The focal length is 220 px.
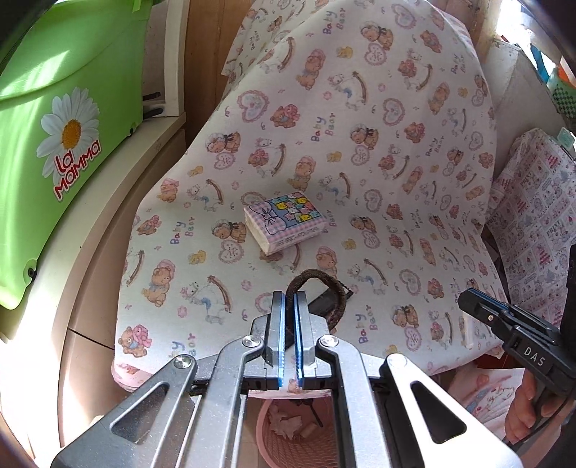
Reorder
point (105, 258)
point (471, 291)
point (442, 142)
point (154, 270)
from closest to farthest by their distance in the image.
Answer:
point (471, 291) < point (154, 270) < point (105, 258) < point (442, 142)

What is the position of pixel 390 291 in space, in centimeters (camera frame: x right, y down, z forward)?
(11.7, 5.7, 22.5)

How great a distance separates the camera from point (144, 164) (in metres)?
0.276

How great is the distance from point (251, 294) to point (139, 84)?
388 millimetres

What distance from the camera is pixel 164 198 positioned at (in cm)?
24.3

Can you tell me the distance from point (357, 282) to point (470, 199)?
0.324 meters

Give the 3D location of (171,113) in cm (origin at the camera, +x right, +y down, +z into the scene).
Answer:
(-22.9, -25.3, 34.5)

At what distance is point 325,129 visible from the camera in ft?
0.764

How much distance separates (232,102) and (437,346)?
341 mm

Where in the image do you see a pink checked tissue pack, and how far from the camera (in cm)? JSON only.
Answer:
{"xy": [284, 224], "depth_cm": 21.6}

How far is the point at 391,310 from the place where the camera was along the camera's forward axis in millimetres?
210

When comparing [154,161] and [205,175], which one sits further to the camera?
[154,161]

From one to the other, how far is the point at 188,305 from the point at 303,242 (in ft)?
0.450

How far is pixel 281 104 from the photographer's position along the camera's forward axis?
20.3 centimetres

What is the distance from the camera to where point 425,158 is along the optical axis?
258mm

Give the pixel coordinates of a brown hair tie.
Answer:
(325, 288)

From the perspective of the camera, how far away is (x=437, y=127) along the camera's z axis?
21.9 cm

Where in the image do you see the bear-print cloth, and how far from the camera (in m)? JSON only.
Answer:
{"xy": [360, 161], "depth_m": 0.263}

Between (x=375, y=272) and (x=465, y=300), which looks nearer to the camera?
(x=465, y=300)

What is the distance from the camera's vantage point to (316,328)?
8.8cm
